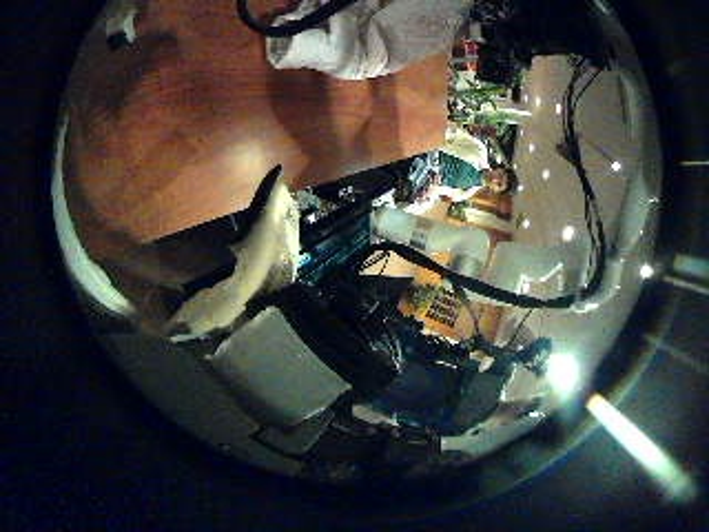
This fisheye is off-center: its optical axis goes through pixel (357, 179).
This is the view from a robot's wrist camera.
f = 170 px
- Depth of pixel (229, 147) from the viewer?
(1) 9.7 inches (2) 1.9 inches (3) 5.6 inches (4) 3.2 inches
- 3
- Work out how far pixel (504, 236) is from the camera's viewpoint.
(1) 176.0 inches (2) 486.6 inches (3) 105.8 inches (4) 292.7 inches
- 1
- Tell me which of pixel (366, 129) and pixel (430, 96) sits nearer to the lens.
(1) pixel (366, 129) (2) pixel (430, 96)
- 1
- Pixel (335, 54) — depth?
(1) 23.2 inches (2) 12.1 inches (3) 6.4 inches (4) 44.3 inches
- 3
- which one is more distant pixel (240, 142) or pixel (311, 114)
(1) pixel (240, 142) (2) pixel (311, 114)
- 2
